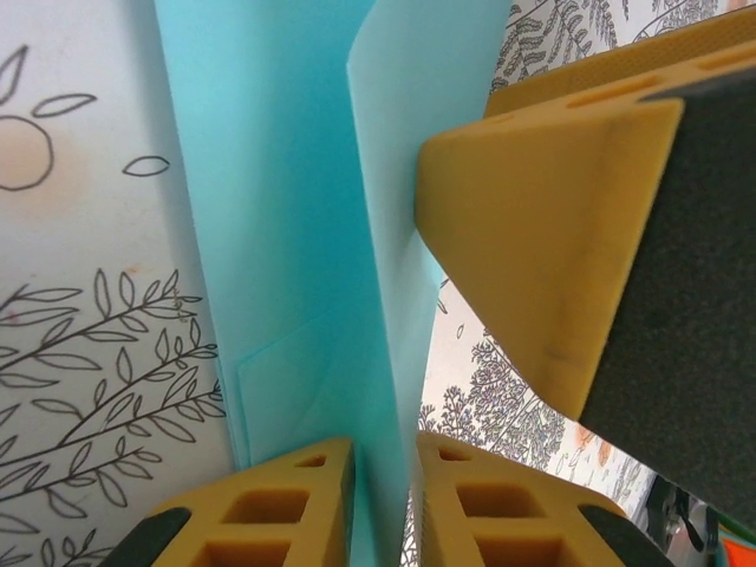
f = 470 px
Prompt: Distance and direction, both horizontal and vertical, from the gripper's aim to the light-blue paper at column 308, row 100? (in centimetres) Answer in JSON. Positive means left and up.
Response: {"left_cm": 1.2, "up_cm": 6.6}

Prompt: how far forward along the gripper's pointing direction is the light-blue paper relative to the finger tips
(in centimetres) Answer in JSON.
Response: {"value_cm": 1.1}

